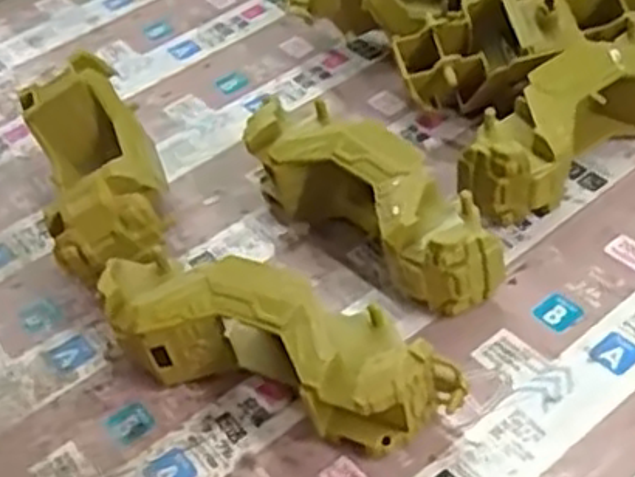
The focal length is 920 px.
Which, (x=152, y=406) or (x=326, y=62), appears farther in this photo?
(x=326, y=62)

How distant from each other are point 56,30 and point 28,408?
35.9cm

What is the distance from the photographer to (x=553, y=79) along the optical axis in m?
0.489

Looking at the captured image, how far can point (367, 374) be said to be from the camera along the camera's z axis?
373mm

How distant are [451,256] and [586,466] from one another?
0.362 feet

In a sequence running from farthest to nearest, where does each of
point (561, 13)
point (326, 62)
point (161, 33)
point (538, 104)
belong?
point (161, 33) → point (326, 62) → point (561, 13) → point (538, 104)

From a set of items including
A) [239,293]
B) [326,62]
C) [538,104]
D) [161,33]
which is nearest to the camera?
[239,293]

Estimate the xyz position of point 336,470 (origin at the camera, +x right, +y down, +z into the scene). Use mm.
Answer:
(9, 102, 404)

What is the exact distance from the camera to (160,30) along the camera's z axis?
0.699 m

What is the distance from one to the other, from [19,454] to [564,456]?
0.250 meters

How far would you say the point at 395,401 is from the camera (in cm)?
37.3

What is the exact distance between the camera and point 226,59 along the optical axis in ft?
2.155

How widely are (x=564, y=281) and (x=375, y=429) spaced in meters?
0.133

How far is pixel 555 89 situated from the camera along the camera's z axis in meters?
0.485

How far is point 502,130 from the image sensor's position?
0.480 metres

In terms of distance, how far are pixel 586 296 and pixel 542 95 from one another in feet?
0.359

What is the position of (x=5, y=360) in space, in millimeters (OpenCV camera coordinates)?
(-160, 63, 481)

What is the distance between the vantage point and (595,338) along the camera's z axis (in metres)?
0.432

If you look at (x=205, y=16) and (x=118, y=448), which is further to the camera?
(x=205, y=16)

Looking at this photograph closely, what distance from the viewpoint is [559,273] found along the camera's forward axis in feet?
1.526

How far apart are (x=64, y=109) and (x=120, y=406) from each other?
19.3cm

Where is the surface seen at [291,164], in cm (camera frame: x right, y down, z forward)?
(-1.3, -3.8, 48.9)

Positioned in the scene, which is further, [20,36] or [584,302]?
[20,36]
